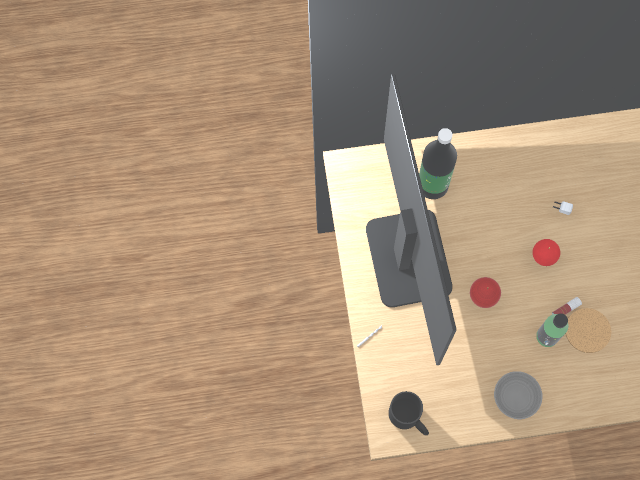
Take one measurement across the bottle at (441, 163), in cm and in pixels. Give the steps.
Actual span ≈ 7.4 cm
Edge pixels: (422, 159), (454, 167)
Apparent span = √((454 - 422)² + (167 - 159)²) = 33 px
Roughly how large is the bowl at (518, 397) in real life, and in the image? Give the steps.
Actual span ≈ 10.5 cm
Edge pixels: (518, 371), (518, 418)
Apparent span = 418 - 371 = 47 px
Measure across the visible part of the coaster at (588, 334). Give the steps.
Actual span ≈ 10.3 cm
Edge pixels: (588, 308), (588, 352)
Apparent span = 352 - 308 = 44 px
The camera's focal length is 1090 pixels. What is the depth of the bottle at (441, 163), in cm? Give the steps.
Distance = focal length · actual span / apparent span = 1090 · 7.4 / 33 = 244.4 cm
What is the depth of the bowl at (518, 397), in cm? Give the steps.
Distance = focal length · actual span / apparent span = 1090 · 10.5 / 47 = 243.5 cm
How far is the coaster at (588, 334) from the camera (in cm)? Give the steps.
Distance = focal length · actual span / apparent span = 1090 · 10.3 / 44 = 255.2 cm
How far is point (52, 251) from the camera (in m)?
3.562
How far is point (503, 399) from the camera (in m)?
2.455
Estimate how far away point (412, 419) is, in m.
2.444
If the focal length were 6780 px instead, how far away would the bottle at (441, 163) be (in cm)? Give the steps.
Distance = focal length · actual span / apparent span = 6780 · 7.4 / 33 = 1520.4 cm
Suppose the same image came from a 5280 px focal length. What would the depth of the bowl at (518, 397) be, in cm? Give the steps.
Distance = focal length · actual span / apparent span = 5280 · 10.5 / 47 = 1179.6 cm
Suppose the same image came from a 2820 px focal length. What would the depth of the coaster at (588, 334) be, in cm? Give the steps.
Distance = focal length · actual span / apparent span = 2820 · 10.3 / 44 = 660.1 cm
